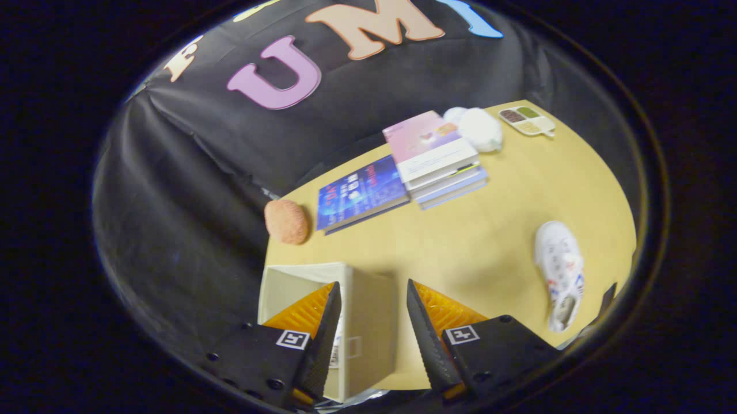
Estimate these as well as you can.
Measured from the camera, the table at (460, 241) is 13.2 inches away.
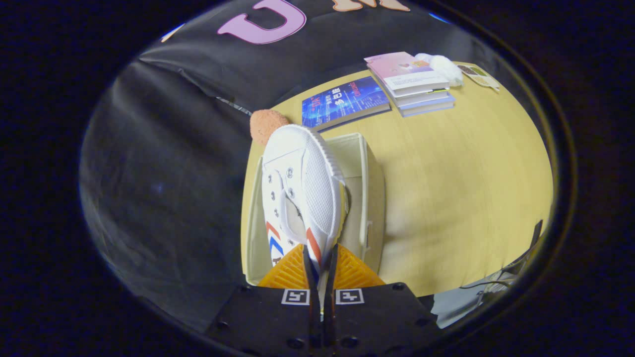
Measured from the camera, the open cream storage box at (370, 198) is 7.2 inches away.
